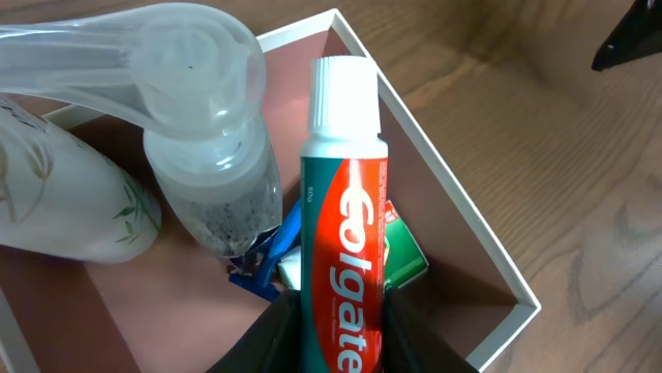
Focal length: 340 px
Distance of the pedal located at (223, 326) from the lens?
I can't see the pedal here.
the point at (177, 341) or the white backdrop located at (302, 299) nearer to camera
I don't see any white backdrop in this image.
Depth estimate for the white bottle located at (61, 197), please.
Approx. 4.0 inches
